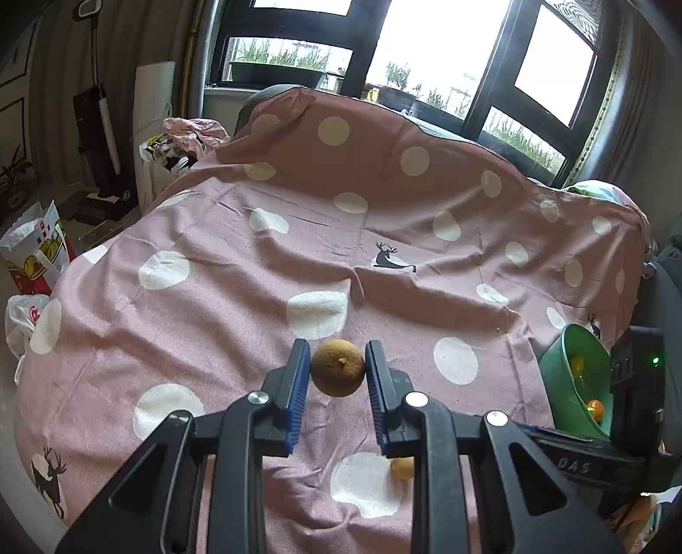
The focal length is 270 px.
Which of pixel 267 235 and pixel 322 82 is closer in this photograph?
pixel 267 235

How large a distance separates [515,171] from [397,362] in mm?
610

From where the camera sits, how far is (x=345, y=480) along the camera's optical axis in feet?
0.571

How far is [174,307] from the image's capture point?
9.66 inches

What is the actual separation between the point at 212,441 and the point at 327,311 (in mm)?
215

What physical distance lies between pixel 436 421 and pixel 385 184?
539mm

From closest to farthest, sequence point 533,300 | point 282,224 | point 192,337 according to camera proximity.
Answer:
point 192,337, point 282,224, point 533,300

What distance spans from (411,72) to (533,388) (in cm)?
131.3

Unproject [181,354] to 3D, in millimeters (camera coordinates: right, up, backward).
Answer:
(-150, -73, -211)

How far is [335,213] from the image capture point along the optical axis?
476 mm

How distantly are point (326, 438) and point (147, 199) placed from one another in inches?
24.26

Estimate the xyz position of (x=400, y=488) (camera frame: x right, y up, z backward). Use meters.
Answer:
(0.052, -0.184, -0.174)

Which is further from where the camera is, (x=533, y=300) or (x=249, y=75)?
(x=249, y=75)

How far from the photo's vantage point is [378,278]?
1.096 feet

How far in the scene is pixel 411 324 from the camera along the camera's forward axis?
0.329 m

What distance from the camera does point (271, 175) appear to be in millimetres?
502

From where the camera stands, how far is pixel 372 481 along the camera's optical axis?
17.7cm

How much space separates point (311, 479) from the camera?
0.473 feet

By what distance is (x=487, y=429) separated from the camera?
59 mm

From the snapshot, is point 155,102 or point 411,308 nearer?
point 411,308

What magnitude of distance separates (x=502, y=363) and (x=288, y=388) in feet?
1.077

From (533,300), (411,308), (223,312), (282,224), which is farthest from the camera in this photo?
(533,300)

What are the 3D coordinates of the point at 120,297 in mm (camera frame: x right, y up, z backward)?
(-247, -22, -224)
